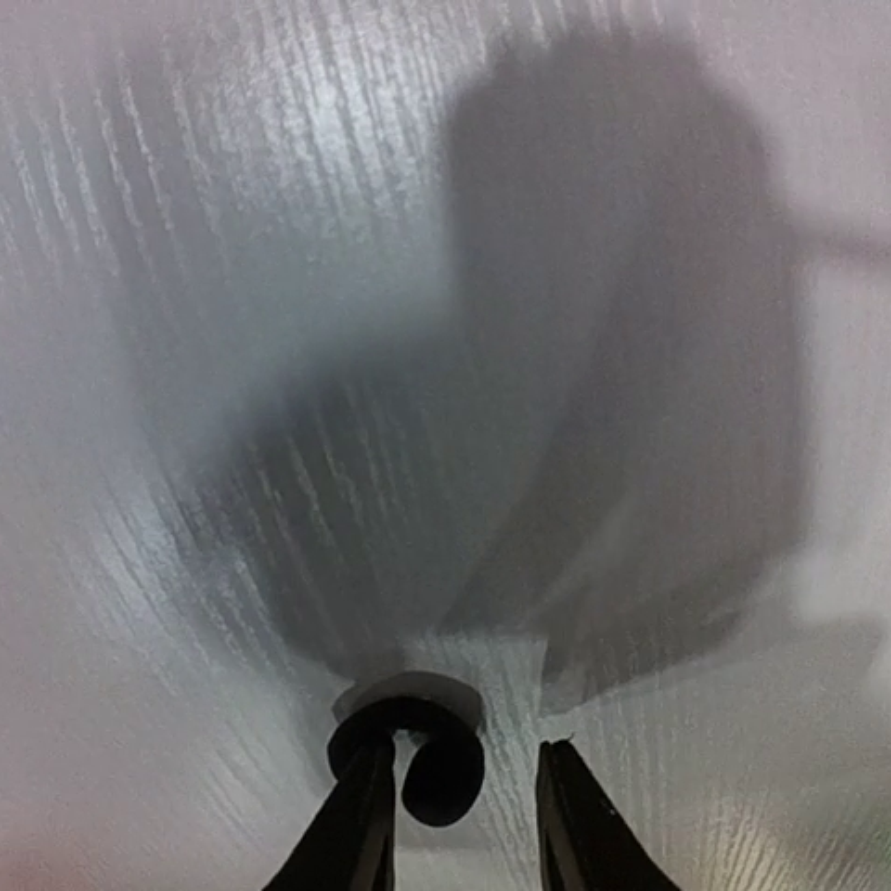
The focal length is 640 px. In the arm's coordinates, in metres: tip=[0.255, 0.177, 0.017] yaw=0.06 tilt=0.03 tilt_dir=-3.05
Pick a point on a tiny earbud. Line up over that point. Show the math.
Tiny earbud: pixel (440, 780)
Where the gripper would land: (465, 749)
Error right in the picture ≈ -0.004 m
Error up in the picture ≈ -0.006 m
Picture right, in the arm's axes = (cos(yaw), sin(yaw)) = (cos(0.06), sin(0.06)) = (0.998, 0.060)
Picture up, in the arm's axes = (-sin(yaw), cos(yaw)) = (-0.060, 0.998)
Move = error right × picture right + error up × picture up = -0.004 × (0.998, 0.060) + (-0.006) × (-0.060, 0.998) = (-0.004, -0.006) m
Goal = tip + move = (0.255, 0.177) + (-0.004, -0.006) = (0.251, 0.171) m
Distance to move = √((-0.004)² + (-0.006)²) = 0.007 m
Lined up to begin with (within 0.02 m)? 0.007 < 0.02, so yes
